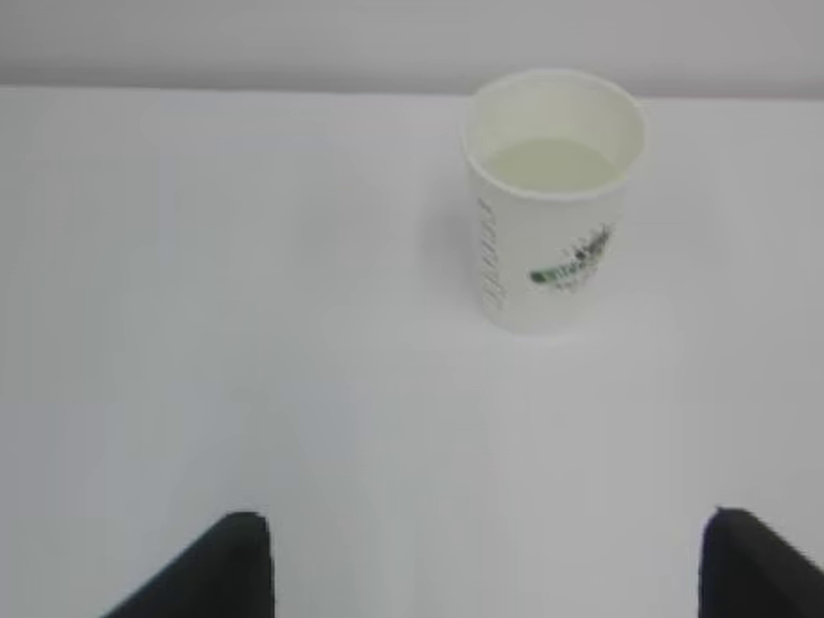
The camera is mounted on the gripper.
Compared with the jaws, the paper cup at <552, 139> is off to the right.
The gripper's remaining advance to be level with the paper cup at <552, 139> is 35 cm.
